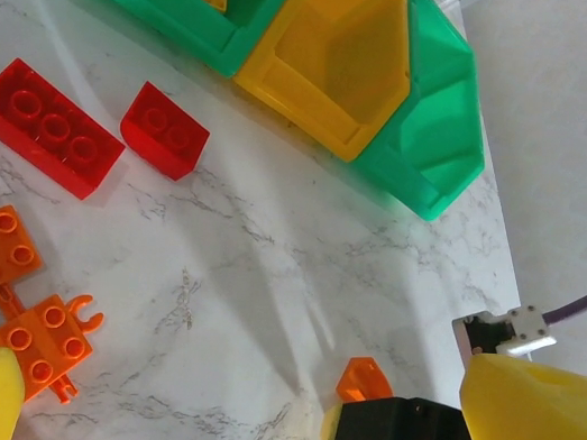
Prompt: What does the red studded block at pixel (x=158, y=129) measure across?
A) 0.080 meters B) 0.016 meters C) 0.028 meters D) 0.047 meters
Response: D)

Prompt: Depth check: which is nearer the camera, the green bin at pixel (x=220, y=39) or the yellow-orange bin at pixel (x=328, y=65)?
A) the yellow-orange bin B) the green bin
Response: B)

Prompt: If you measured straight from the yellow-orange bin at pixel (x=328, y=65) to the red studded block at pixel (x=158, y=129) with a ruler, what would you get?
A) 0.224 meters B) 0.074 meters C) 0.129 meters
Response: A)

